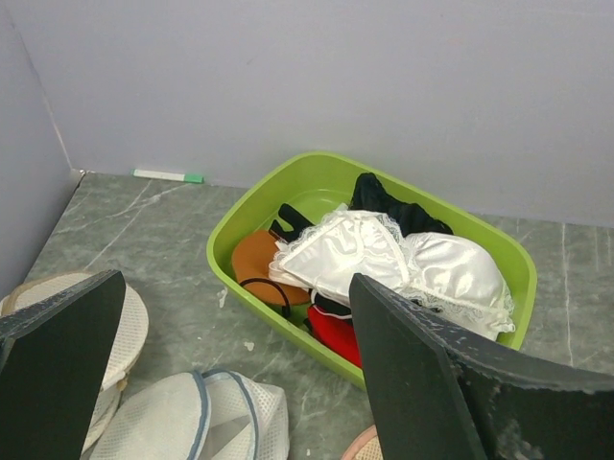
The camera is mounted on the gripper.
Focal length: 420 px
What's the distance from my viewpoint to the green bin located at (x=231, y=241)? Use millimetres.
=> about 548 mm
Compute the lateral displacement of the green bin located at (x=231, y=241) from the center of the fingertips. Use millimetres.
=> left by 25 mm
